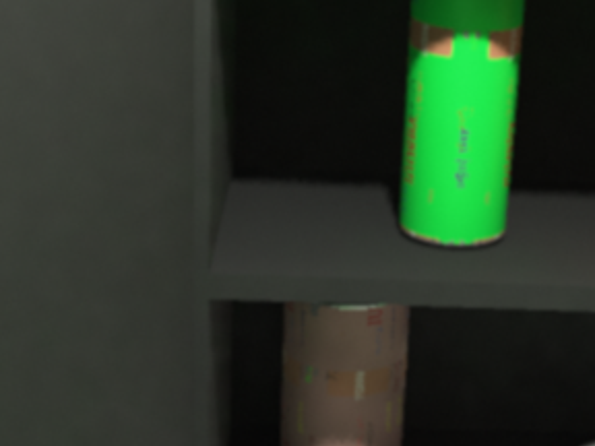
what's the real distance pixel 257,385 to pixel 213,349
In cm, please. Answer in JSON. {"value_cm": 15.2}
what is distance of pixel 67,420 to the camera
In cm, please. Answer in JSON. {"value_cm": 56.3}
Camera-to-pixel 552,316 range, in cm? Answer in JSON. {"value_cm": 84.9}
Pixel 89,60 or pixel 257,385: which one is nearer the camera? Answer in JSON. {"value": "pixel 89,60"}
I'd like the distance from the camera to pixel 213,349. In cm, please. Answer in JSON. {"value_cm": 72.2}
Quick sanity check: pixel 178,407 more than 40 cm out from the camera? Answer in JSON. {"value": true}
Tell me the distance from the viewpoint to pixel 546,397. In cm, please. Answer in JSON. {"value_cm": 86.8}
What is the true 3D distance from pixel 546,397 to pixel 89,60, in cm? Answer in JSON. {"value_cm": 42.6}
